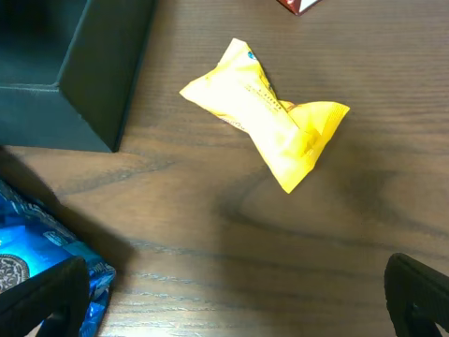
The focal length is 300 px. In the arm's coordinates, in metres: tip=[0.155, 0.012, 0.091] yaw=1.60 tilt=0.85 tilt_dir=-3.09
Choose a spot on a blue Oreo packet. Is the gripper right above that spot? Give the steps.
Blue Oreo packet: at (3, 237)
Where the gripper would land: (236, 290)
Gap right in the image ≈ -0.127 m
Gap up in the image ≈ 0.024 m
Image right, in the arm's axes = (cos(yaw), sin(yaw)) = (cos(1.60), sin(1.60)) = (-0.029, 1.000)
Image up, in the arm's axes = (-sin(yaw), cos(yaw)) = (-1.000, -0.029)
Move = gap right × image right + gap up × image up = -0.127 × (-0.029, 1.000) + 0.024 × (-1.000, -0.029) = (-0.020, -0.128) m
Target = tip + move = (0.155, 0.012) + (-0.020, -0.128) = (0.135, -0.116) m
Length of the move = √((-0.020)² + (-0.128)²) = 0.130 m
Lined up (within 0.02 m)? 0.130 ≥ 0.02, so no
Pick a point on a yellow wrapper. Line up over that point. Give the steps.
Yellow wrapper: at (289, 129)
Where the gripper would land: (236, 290)
Gap right in the image ≈ 0.033 m
Gap up in the image ≈ 0.090 m
Image right, in the arm's axes = (cos(yaw), sin(yaw)) = (cos(1.60), sin(1.60)) = (-0.029, 1.000)
Image up, in the arm's axes = (-sin(yaw), cos(yaw)) = (-1.000, -0.029)
Move = gap right × image right + gap up × image up = 0.033 × (-0.029, 1.000) + 0.090 × (-1.000, -0.029) = (-0.091, 0.030) m
Target = tip + move = (0.155, 0.012) + (-0.091, 0.030) = (0.064, 0.042) m
Length of the move = √((-0.091)² + 0.030²) = 0.096 m
Already lined up (within 0.02 m)? 0.096 ≥ 0.02, so no
